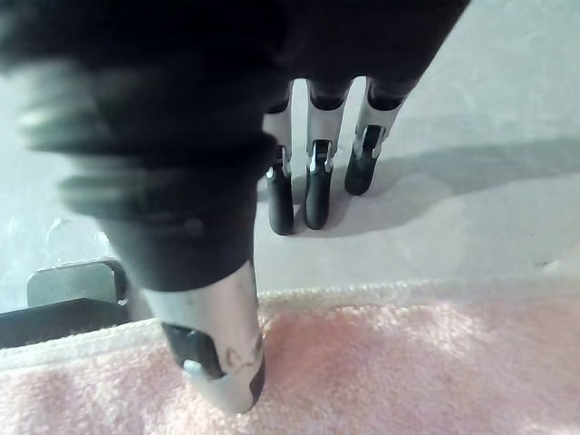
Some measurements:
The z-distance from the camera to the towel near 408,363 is 105 millimeters.
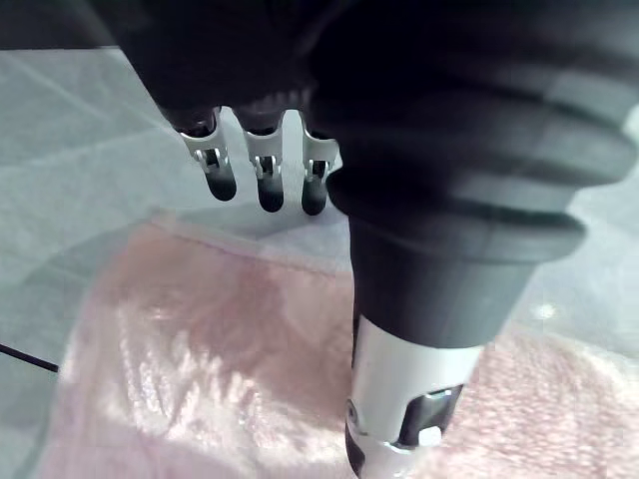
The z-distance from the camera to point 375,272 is 64 millimeters.
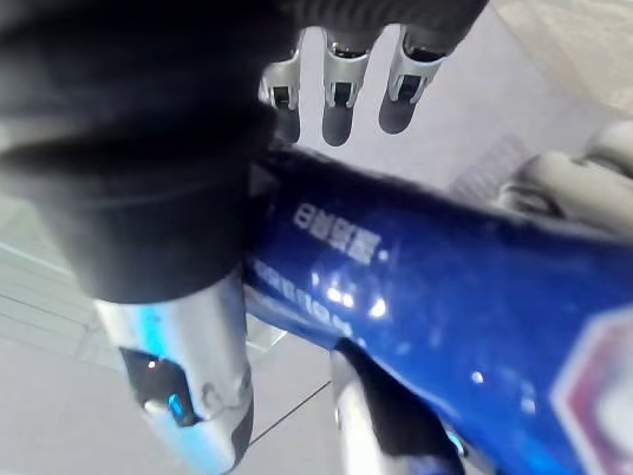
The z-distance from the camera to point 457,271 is 60 millimeters.
